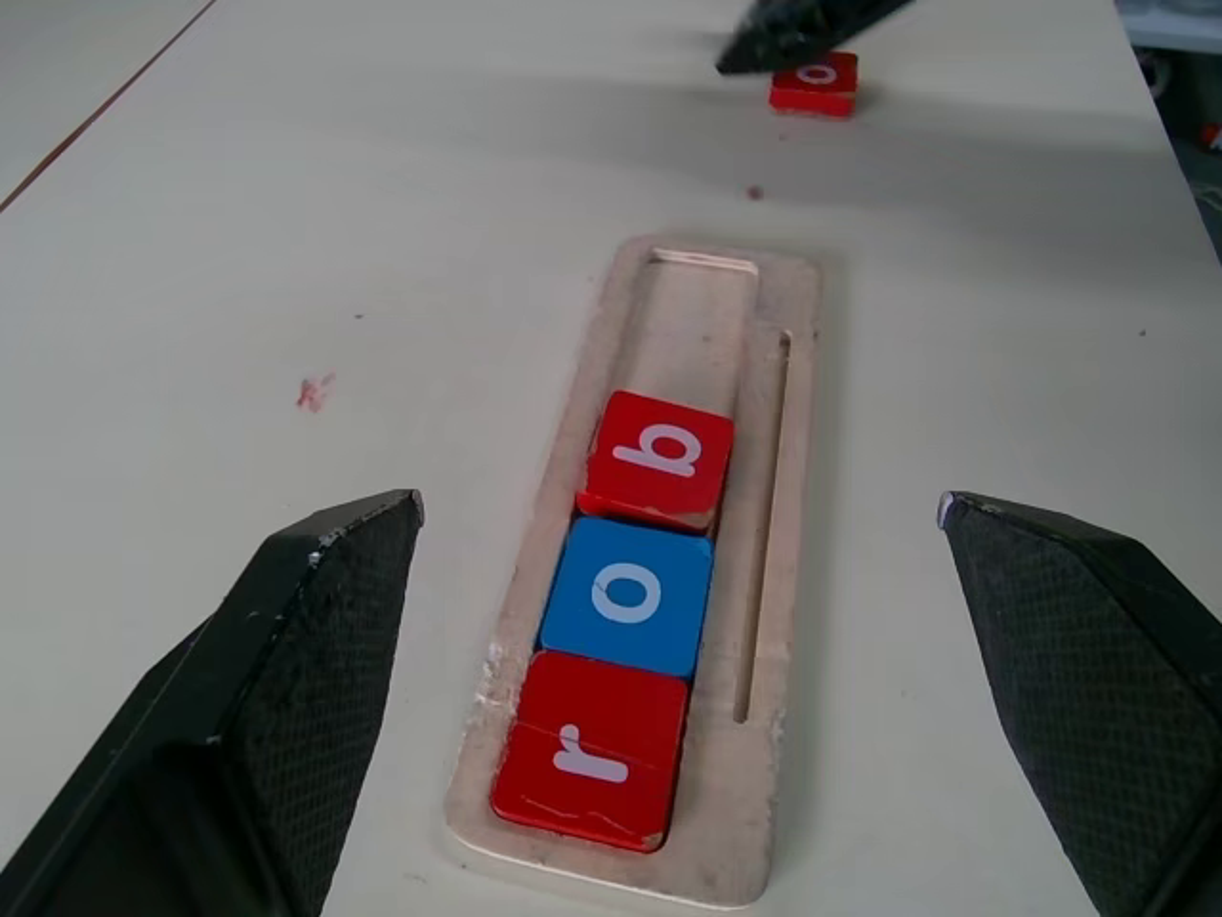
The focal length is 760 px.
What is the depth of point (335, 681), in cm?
7.3
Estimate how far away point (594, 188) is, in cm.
24.0
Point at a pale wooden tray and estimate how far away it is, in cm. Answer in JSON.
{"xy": [711, 329], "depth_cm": 20.6}
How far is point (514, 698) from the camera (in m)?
0.144
